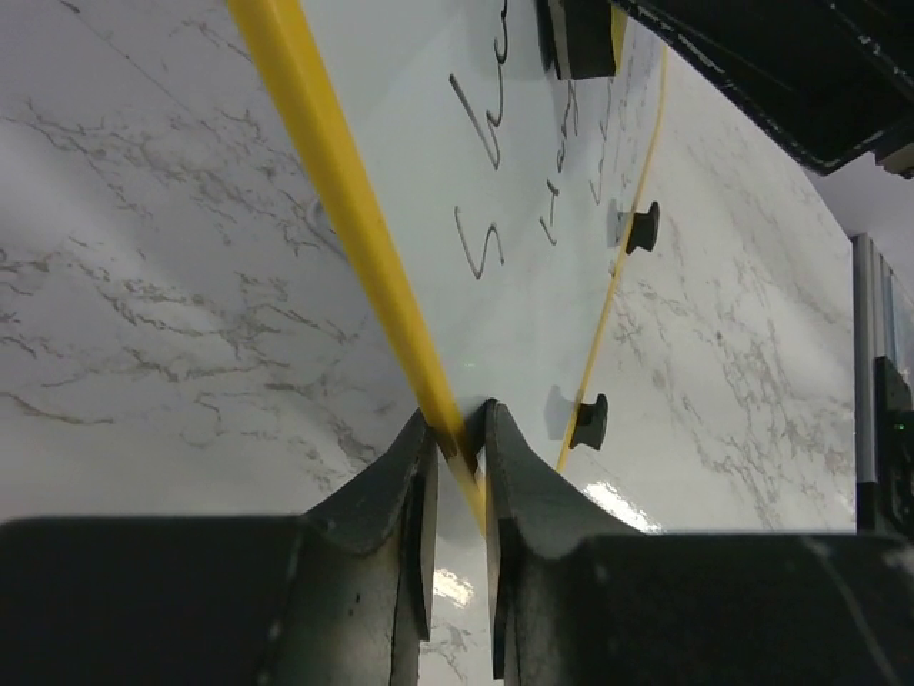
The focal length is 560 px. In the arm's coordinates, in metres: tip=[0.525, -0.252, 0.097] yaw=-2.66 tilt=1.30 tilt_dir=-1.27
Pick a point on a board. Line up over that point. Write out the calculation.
Board: at (477, 177)
Where the gripper would land: (458, 415)
Error right in the image ~ -0.020 m (measured in the arm's xy plane; from this camera angle, the point appears right of the landing spot)
Error up in the image ~ 0.044 m
Image right, in the arm's axes = (cos(yaw), sin(yaw)) = (cos(-2.66), sin(-2.66)) = (-0.886, -0.463)
Image up, in the arm's axes = (-sin(yaw), cos(yaw)) = (0.463, -0.886)
Move = error right * image right + error up * image up = -0.020 * (-0.886, -0.463) + 0.044 * (0.463, -0.886) = (0.038, -0.030) m
New position = tip + move = (0.525, -0.252) + (0.038, -0.030) = (0.563, -0.282) m
Length of the move = sqrt(0.038**2 + (-0.030)**2) = 0.048 m
Lined up before moving (within 0.02 m)? 0.048 >= 0.02, so no
